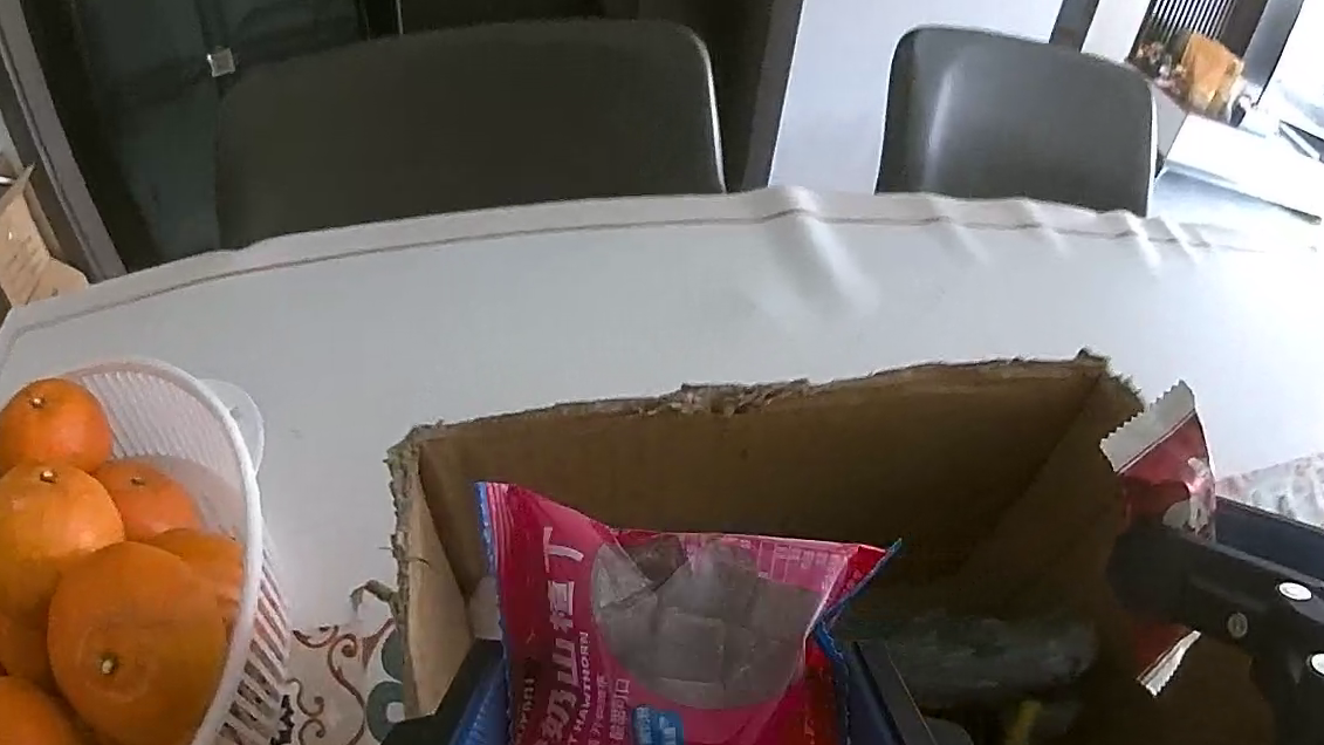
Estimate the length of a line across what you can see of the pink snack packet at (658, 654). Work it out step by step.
Physical size ~ 5.3 cm
Edge pixels: (502, 634), (832, 678)
Apparent size = sqrt((832 - 502)**2 + (678 - 634)**2) = 333 px
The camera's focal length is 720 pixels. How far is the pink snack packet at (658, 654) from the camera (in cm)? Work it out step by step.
Depth = focal length * physical size / apparent size = 720 * 5.3 / 333 = 11.5 cm
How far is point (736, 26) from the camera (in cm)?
128.7
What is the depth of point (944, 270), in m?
0.477
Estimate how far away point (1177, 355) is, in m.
0.460
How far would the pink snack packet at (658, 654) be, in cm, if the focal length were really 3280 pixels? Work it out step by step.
Depth = focal length * physical size / apparent size = 3280 * 5.3 / 333 = 52.2 cm
